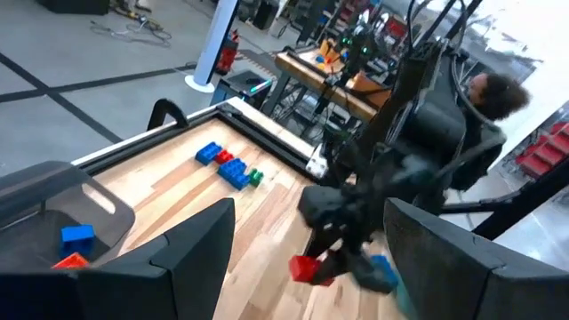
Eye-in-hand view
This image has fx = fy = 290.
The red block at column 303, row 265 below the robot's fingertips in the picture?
yes

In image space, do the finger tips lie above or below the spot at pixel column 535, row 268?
above

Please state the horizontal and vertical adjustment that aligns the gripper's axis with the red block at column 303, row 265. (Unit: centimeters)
right 1.3 cm, down 21.1 cm

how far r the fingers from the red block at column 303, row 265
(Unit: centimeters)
30.9 cm

